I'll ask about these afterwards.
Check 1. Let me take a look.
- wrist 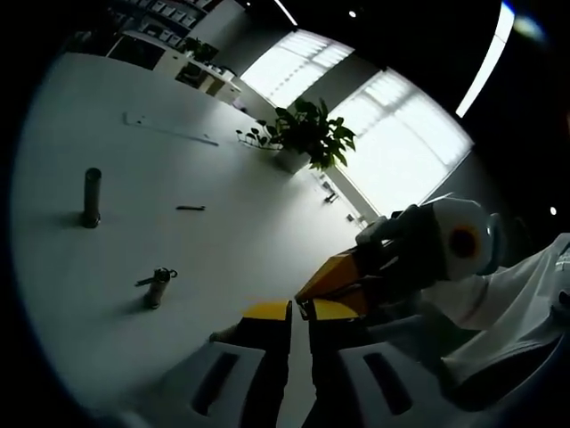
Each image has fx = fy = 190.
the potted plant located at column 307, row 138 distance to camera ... 755mm
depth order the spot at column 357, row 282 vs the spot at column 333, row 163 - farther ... the spot at column 333, row 163
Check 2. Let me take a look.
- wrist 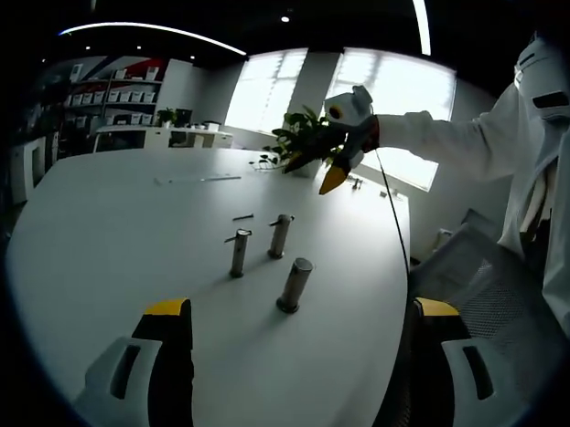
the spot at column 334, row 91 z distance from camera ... 2400mm
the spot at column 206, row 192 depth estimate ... 459mm
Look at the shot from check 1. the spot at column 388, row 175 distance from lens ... 2219mm
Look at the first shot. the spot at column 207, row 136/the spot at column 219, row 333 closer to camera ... the spot at column 219, row 333
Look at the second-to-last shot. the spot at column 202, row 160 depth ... 376mm
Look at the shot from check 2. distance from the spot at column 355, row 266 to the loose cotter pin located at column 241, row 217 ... 235mm
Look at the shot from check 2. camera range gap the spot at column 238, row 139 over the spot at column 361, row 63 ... 1699mm
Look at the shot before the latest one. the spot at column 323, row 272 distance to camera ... 127mm
